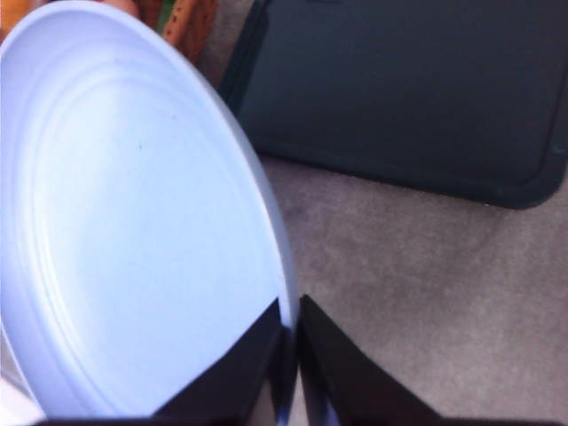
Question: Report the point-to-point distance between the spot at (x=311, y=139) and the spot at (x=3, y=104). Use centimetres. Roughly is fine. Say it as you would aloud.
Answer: twenty centimetres

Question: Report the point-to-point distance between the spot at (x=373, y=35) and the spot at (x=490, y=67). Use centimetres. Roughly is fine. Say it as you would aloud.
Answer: nine centimetres

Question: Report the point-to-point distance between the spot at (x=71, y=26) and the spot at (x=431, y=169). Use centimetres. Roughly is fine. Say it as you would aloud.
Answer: twenty-two centimetres

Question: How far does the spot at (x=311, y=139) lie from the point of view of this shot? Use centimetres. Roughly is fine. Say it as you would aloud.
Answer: thirty-one centimetres

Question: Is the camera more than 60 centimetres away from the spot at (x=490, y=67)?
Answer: no

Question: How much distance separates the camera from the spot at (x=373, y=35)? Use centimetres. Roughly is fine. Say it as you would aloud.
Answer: thirty-one centimetres

